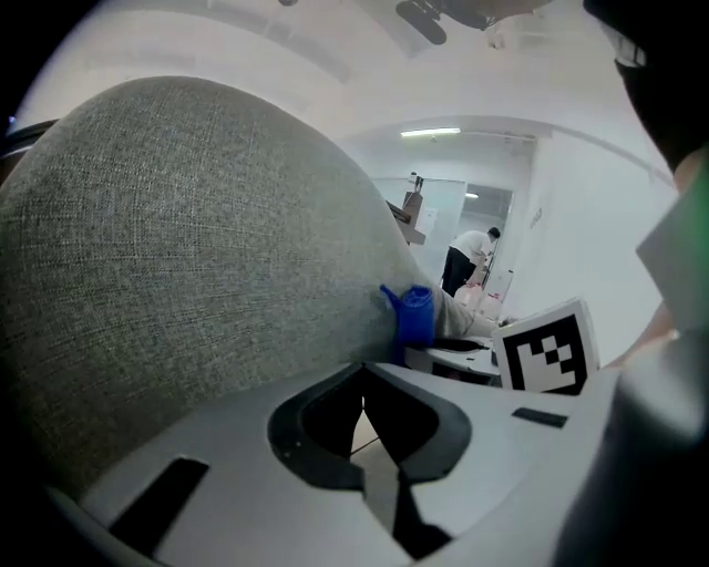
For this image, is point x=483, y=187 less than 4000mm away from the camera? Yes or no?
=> yes
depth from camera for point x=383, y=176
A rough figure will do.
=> 148in from the camera.
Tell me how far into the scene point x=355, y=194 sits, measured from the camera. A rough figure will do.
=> Depth: 6in.
